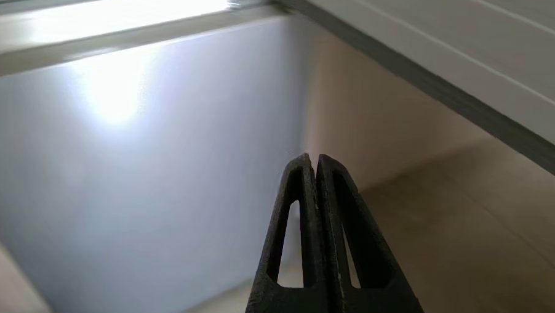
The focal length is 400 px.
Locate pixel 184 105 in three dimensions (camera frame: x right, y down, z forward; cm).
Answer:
(-15.7, -8.6, 68.0)

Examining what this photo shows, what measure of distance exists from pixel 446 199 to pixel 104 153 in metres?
1.073

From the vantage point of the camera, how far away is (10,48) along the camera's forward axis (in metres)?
0.549

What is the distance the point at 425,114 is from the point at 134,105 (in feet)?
2.943

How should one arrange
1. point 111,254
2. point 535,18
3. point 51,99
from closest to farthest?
1. point 535,18
2. point 51,99
3. point 111,254

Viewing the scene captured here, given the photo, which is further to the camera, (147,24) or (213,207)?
(213,207)

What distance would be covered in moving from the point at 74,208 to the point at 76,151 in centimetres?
11.8

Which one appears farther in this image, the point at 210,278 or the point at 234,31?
the point at 210,278

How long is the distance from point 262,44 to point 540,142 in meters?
0.451

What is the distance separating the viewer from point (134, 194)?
2.396 ft

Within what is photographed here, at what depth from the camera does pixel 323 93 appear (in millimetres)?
945

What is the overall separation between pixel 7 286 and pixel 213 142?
0.525 m

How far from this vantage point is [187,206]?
32.22 inches

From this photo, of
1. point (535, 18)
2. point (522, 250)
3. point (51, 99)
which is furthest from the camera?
point (522, 250)

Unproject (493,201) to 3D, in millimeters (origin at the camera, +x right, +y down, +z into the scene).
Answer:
(711, 147, 1297)

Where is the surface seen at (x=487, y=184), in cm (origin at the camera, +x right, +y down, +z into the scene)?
(72.0, 9.6, 135.1)

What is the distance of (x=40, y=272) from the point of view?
0.723 metres

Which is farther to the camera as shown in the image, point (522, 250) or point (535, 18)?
point (522, 250)

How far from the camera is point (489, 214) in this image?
1259mm

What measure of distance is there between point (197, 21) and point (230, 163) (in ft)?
0.935

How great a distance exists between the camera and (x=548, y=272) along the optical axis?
1105mm

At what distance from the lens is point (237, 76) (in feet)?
2.313

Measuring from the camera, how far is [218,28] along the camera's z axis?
635 millimetres
